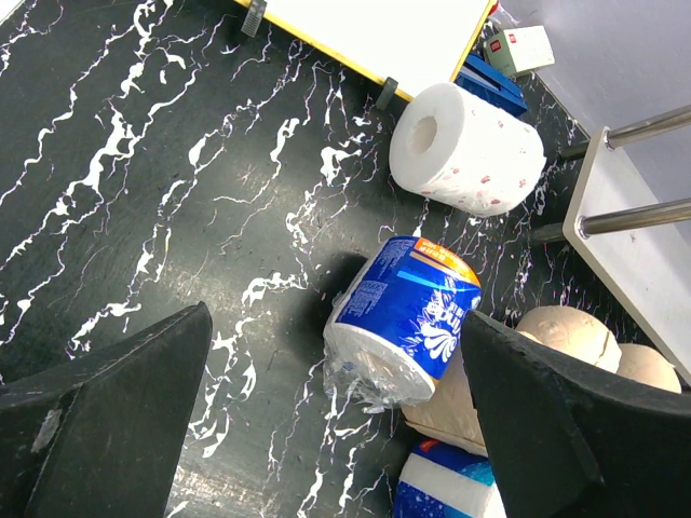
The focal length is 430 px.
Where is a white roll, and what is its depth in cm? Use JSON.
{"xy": [461, 153], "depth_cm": 37.7}
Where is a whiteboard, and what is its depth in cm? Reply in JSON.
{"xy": [416, 43], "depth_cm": 42.1}
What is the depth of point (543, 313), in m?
0.485
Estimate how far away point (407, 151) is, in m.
0.430
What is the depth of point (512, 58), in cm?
53.5
